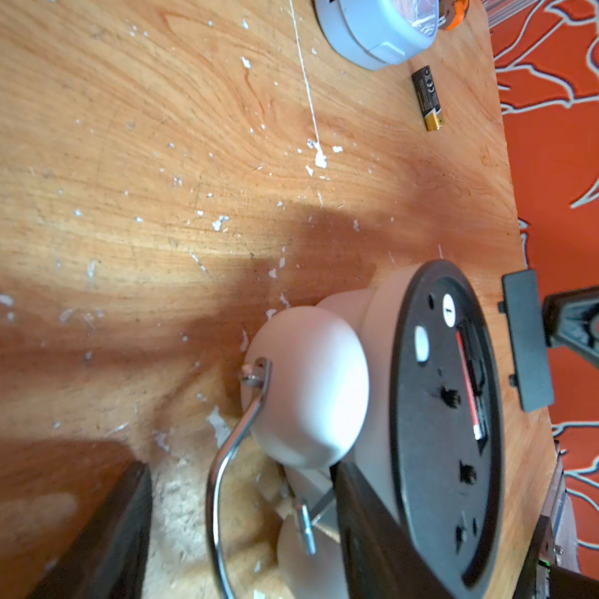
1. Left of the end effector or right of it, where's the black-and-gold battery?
right
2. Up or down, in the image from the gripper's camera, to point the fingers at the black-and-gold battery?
up
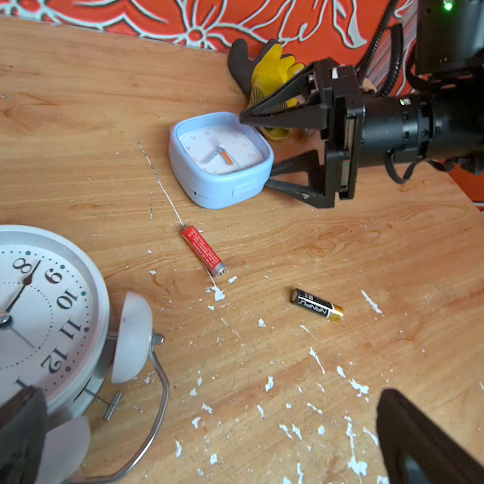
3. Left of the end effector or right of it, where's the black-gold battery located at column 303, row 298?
right
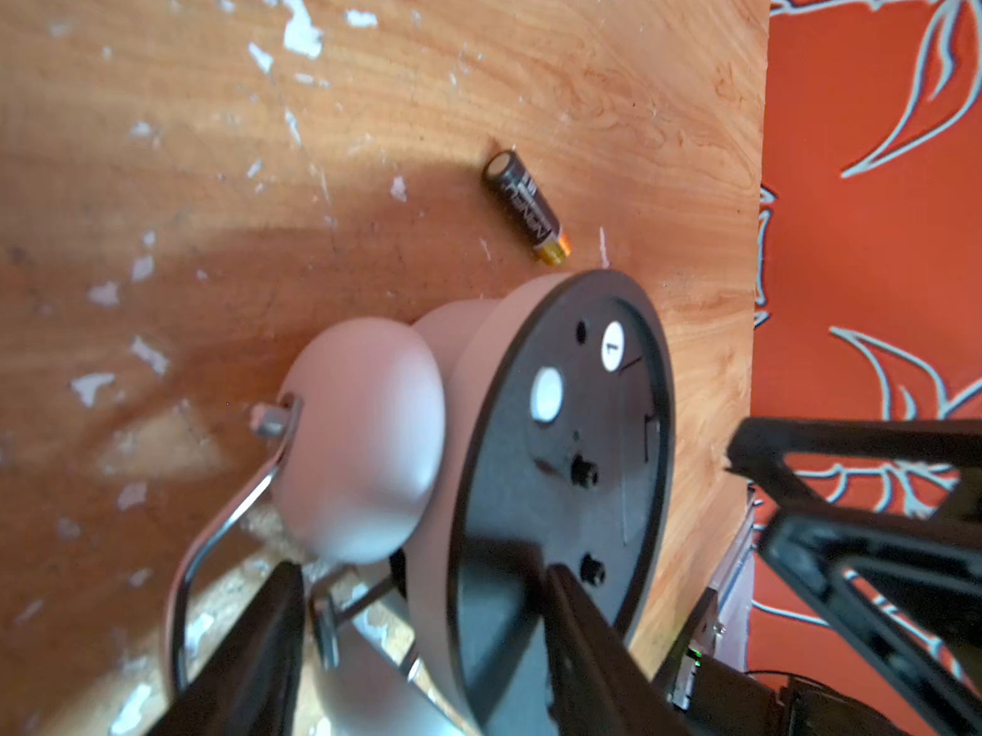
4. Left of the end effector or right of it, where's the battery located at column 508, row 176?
right
